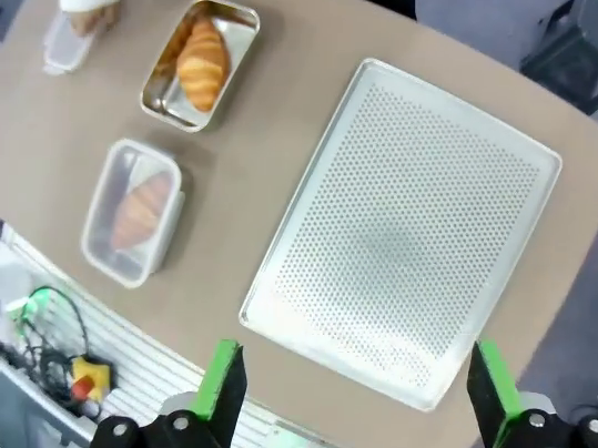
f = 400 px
For the tray at (419, 200), the width is 0.310 meters.
The bread at (203, 61) lies at a distance from the tray at (419, 200) of about 0.349 meters.
